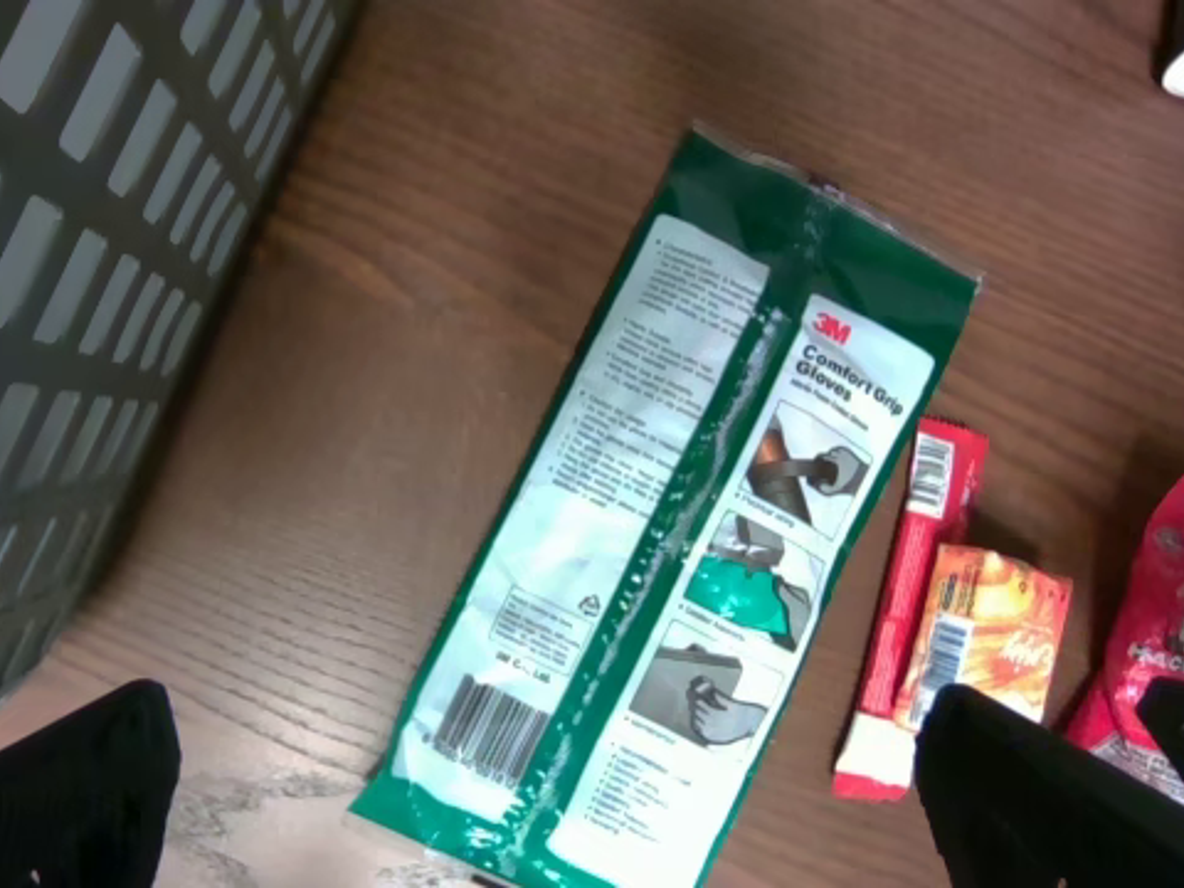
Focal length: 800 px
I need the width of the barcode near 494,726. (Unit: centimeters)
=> 3.5 cm
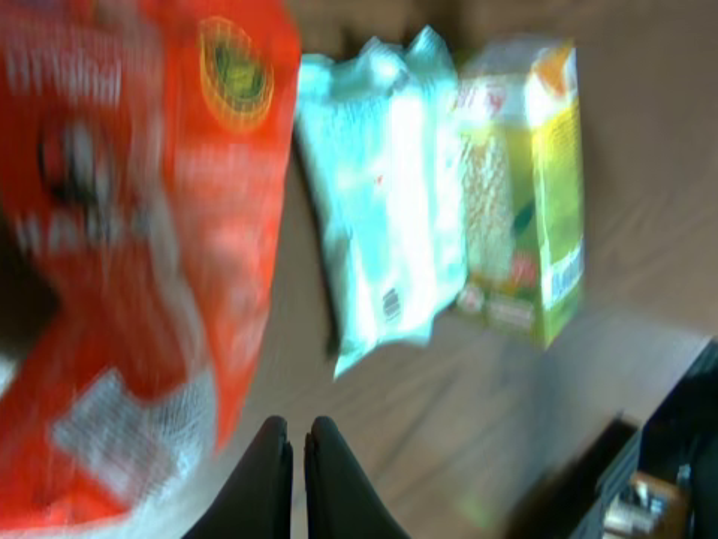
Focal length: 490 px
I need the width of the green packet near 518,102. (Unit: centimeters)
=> 4.9 cm
